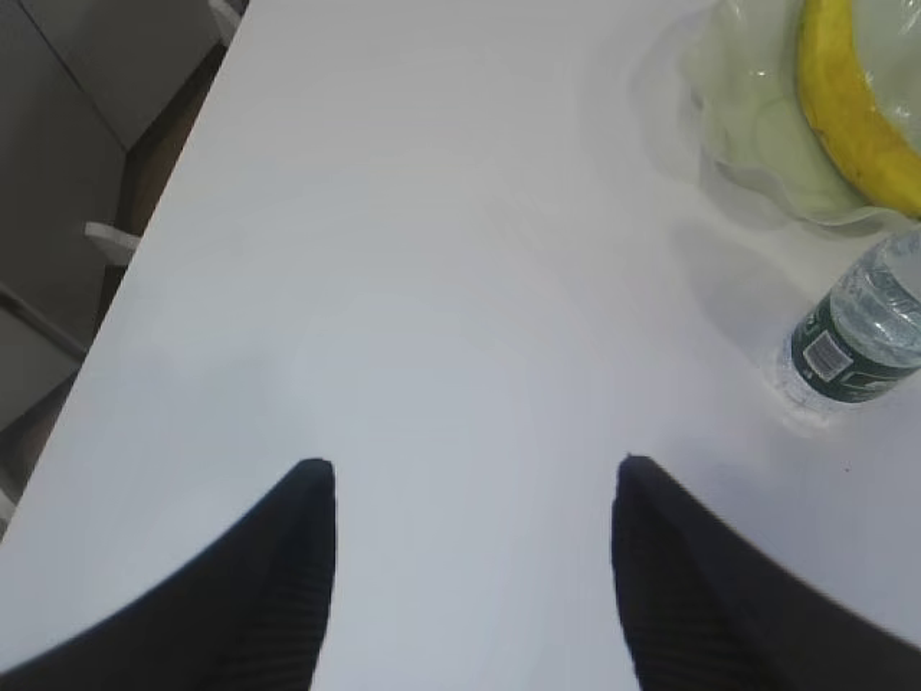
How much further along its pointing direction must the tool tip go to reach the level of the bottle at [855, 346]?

~23.1 cm

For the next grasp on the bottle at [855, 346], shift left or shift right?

right

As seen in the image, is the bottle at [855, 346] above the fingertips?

yes

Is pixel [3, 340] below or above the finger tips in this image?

above

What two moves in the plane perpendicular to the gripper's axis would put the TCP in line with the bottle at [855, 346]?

19.5 cm to the right, 6.7 cm down

